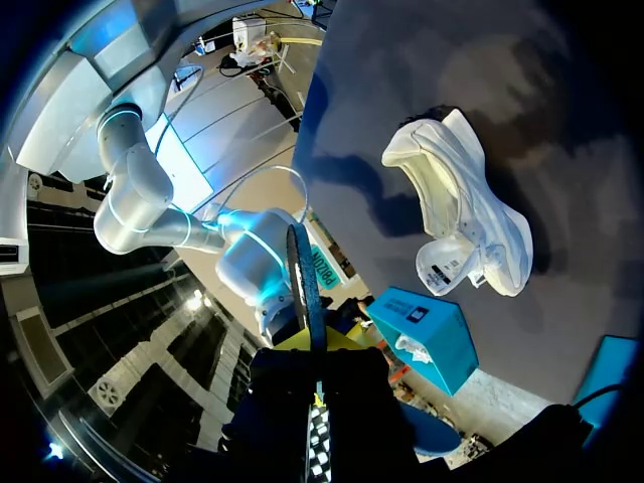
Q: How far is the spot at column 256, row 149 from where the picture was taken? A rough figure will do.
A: 2.06 metres.
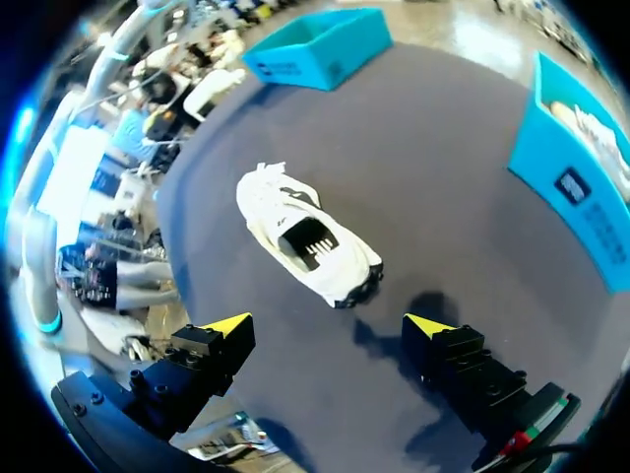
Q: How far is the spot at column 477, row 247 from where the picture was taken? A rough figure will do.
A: 0.23 metres.
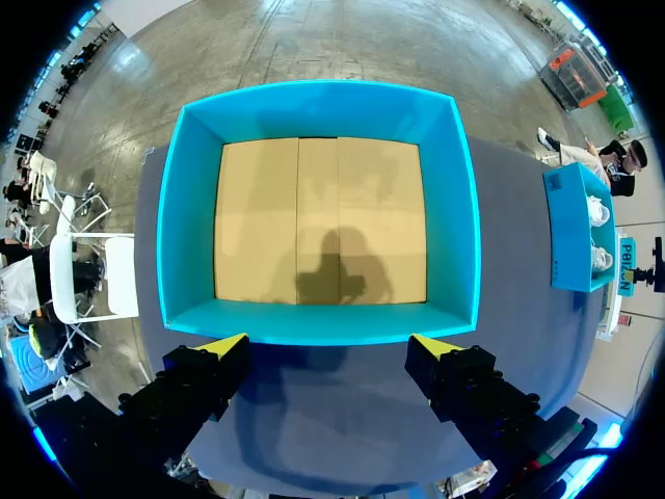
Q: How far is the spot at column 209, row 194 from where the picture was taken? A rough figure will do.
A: 0.31 metres.
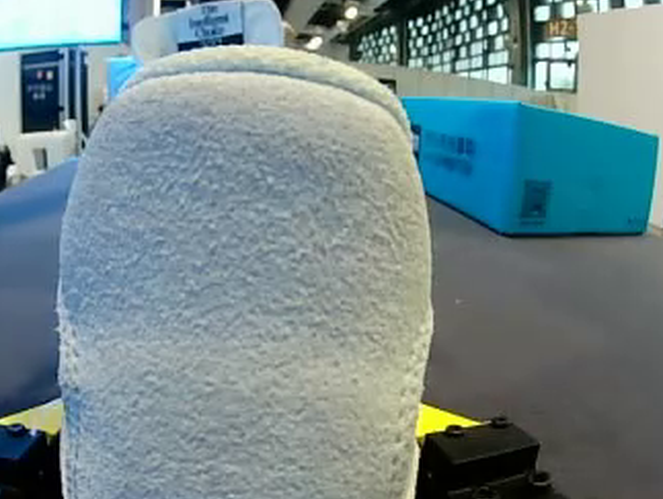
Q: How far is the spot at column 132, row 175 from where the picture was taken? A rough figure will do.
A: 0.06 metres.
